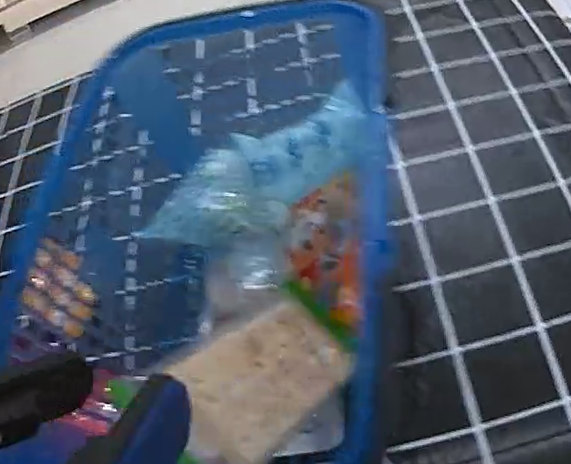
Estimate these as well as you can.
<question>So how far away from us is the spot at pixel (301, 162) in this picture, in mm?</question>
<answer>261</answer>
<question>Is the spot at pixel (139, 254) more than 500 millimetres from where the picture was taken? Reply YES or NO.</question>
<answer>NO.</answer>
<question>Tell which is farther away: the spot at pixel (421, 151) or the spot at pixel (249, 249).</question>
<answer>spot at pixel (421, 151)</answer>
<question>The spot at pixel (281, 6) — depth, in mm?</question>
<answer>289</answer>
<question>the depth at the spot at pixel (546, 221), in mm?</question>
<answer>314</answer>
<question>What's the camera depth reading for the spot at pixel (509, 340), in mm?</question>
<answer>281</answer>
